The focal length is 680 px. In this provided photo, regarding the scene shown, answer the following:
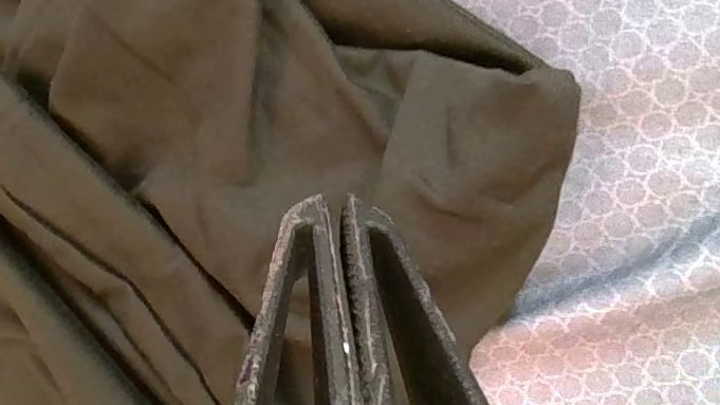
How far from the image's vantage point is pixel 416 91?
0.611ft

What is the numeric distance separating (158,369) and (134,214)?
5.3 centimetres

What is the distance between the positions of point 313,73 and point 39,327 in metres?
0.127

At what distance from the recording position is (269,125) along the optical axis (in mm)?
207

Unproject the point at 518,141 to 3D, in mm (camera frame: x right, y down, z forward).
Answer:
(38, -15, 172)

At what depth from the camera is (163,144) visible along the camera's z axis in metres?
0.217

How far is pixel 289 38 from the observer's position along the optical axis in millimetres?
204

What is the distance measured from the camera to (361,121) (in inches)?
7.88

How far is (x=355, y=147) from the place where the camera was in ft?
0.660

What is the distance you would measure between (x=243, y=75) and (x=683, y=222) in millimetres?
128

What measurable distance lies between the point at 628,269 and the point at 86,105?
17.2 centimetres

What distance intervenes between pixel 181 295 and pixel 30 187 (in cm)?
6.5

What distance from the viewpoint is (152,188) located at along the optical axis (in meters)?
0.218

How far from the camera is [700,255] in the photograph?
0.597ft

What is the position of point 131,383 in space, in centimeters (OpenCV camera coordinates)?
(-7.9, 6.2, 22.5)

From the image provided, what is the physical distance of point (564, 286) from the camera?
201 millimetres

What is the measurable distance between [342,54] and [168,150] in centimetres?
6.4

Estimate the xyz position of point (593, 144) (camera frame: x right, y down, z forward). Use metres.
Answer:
(0.063, -0.016, 0.195)
